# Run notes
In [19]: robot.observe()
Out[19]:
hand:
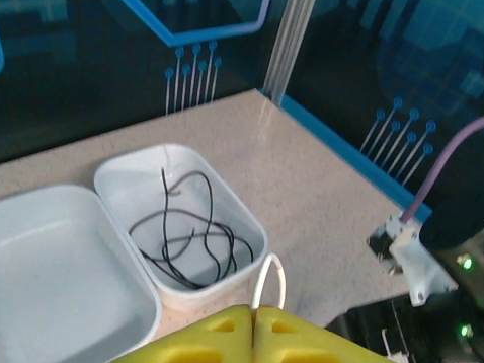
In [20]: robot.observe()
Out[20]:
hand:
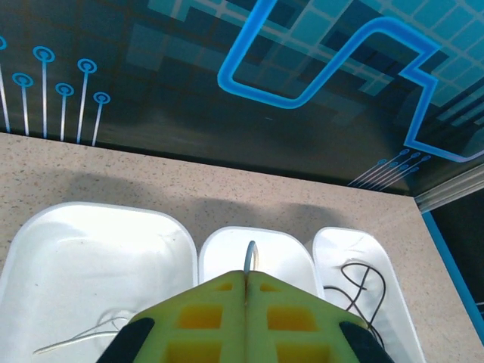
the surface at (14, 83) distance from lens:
11.7 inches.
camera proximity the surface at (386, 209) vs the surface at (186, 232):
The surface at (186, 232).
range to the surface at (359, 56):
13.4 inches.
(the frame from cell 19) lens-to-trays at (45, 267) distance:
19.4 inches.
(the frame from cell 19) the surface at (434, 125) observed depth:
26.9 inches.
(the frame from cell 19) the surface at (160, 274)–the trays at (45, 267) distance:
5.6 inches.
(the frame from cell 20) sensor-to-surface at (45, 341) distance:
10.6 inches.
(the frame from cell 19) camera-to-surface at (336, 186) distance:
28.4 inches.
